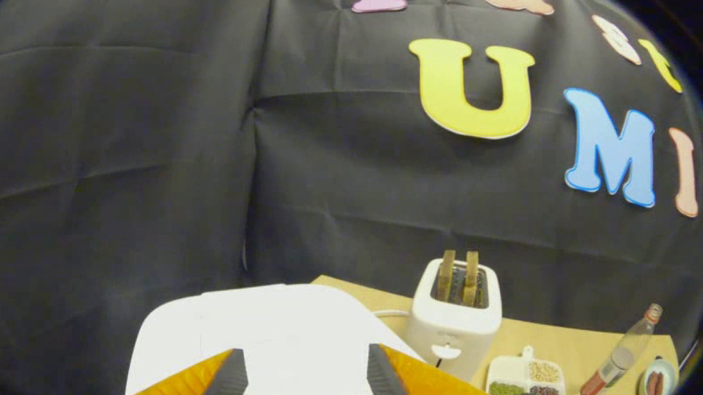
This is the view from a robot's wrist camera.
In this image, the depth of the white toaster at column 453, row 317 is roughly 344 mm.
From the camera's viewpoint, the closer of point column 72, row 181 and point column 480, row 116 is point column 72, row 181.
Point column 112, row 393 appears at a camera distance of 452 mm.
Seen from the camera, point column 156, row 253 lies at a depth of 639 mm.
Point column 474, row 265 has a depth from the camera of 410 mm.
